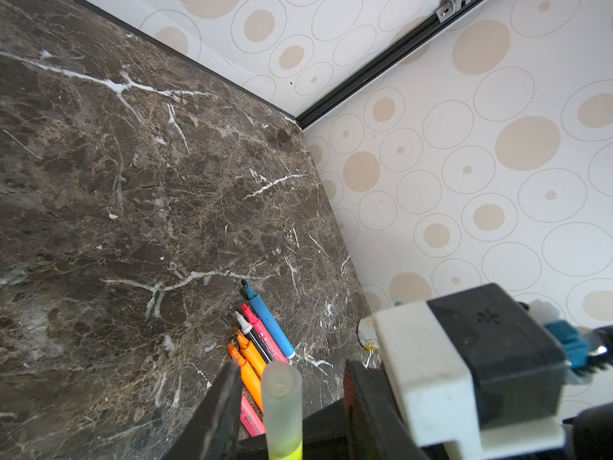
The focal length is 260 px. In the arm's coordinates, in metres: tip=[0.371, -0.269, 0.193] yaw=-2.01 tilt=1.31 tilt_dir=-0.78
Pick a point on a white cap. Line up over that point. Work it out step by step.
White cap: pixel (245, 326)
Where the gripper would land: (292, 375)
Error right in the picture ≈ 0.122 m, after correcting for the viewing angle (in raw pixels, the point is left of the landing spot)
Error up in the picture ≈ 0.087 m
Picture right, in the arm's axes = (cos(yaw), sin(yaw)) = (cos(-2.01), sin(-2.01)) = (-0.425, -0.905)
Picture up, in the arm's axes = (-sin(yaw), cos(yaw)) = (0.905, -0.425)
Move = error right · picture right + error up · picture up = 0.122 · (-0.425, -0.905) + 0.087 · (0.905, -0.425) = (0.027, -0.147) m
Target = tip + move = (0.371, -0.269) + (0.027, -0.147) = (0.398, -0.416) m
Length of the move = √(0.027² + (-0.147)²) = 0.149 m
Lined up before moving (within 0.02 m)? 0.149 ≥ 0.02, so no
